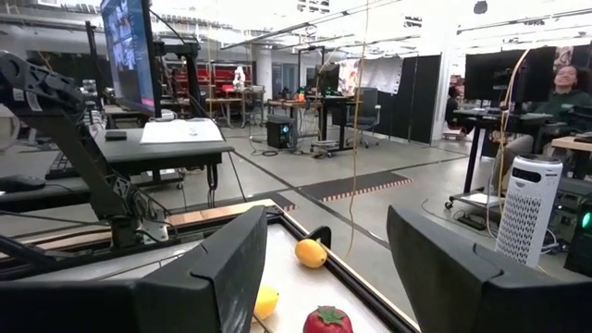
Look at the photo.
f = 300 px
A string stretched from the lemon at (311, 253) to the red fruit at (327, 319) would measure 21.0 cm.
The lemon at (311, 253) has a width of 6.4 cm.
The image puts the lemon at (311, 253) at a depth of 61.5 cm.
